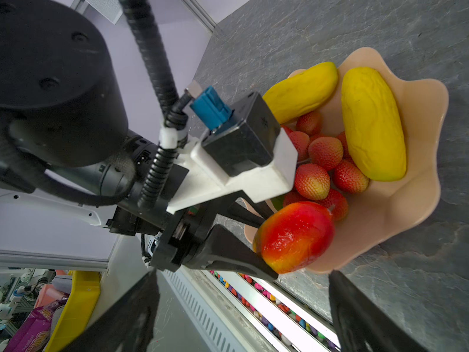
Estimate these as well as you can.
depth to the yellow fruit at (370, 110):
191 mm
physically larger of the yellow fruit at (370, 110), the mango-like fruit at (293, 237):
The yellow fruit
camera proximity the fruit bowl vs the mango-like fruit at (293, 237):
The mango-like fruit
